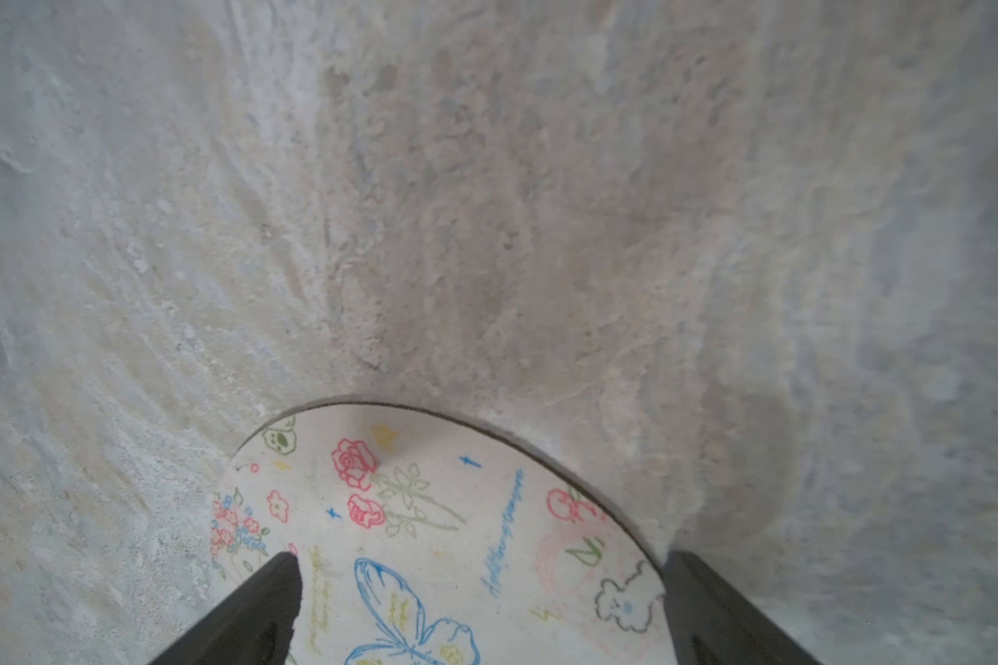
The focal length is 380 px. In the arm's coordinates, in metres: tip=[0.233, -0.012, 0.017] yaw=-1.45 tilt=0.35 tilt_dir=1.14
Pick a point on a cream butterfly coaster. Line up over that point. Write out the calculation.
Cream butterfly coaster: pixel (436, 523)
Spot straight below the gripper: (494, 538)
Error right in the image ≈ -0.017 m
Error up in the image ≈ 0.001 m
Image right, in the arm's axes = (cos(yaw), sin(yaw)) = (cos(-1.45), sin(-1.45)) = (0.121, -0.993)
Image up, in the arm's axes = (-sin(yaw), cos(yaw)) = (0.993, 0.121)
Move = error right * image right + error up * image up = -0.017 * (0.121, -0.993) + 0.001 * (0.993, 0.121) = (-0.001, 0.017) m
Target = tip + move = (0.233, -0.012) + (-0.001, 0.017) = (0.232, 0.005) m
Length of the move = sqrt((-0.001)^2 + 0.017^2) = 0.017 m
Lined up before the move (within 0.02 m)? 0.017 < 0.02, so yes
